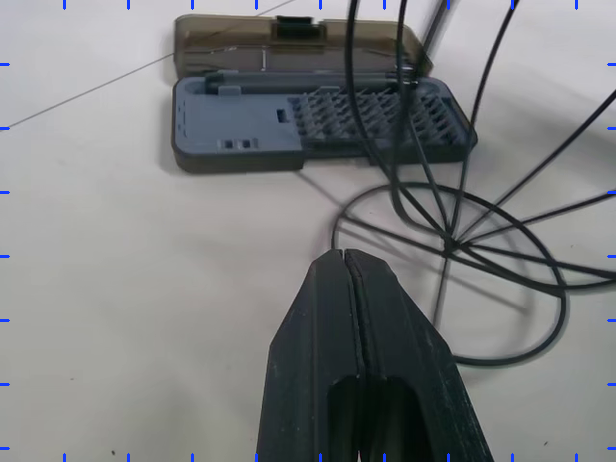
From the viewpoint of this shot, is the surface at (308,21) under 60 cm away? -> Yes
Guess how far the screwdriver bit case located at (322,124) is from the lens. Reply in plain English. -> From the viewpoint of this photo, the screwdriver bit case located at (322,124) is 24.1 cm away.
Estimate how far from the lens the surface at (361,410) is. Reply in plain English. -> Along the camera's viewing axis, the surface at (361,410) is 6.1 cm out.
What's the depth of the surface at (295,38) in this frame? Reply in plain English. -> Seen from the camera, the surface at (295,38) lies at a depth of 31.8 cm.
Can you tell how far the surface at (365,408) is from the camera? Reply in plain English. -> In camera coordinates, the surface at (365,408) has a depth of 6.1 cm.
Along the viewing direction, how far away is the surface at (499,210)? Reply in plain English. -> The distance from the camera to the surface at (499,210) is 23.5 cm.
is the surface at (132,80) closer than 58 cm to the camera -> Yes
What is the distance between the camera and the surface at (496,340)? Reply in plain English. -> The estimated depth of the surface at (496,340) from the camera is 18.6 cm.
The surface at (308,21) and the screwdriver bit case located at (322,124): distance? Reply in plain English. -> The straight-line distance between the surface at (308,21) and the screwdriver bit case located at (322,124) is 13.5 cm.
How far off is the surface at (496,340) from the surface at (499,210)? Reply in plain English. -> The real-world distance between the surface at (499,210) and the surface at (496,340) is approximately 8.7 cm.
